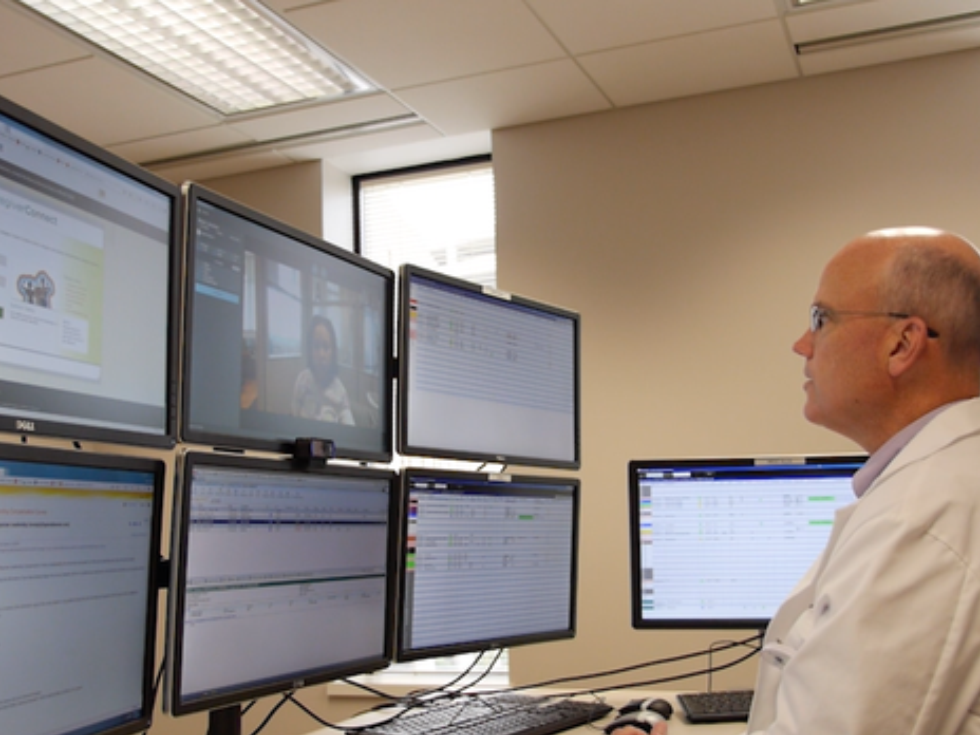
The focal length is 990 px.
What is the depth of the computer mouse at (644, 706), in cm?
193.5
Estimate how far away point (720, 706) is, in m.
1.948
